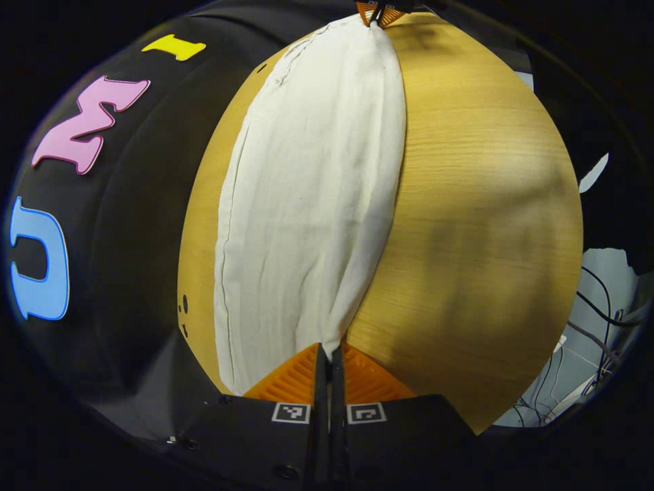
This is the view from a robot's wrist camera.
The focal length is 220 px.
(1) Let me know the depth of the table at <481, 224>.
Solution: About 0.09 m from the camera.
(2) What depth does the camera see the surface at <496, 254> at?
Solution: Its depth is about 0.08 m.
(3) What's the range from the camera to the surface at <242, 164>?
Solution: About 0.27 m.
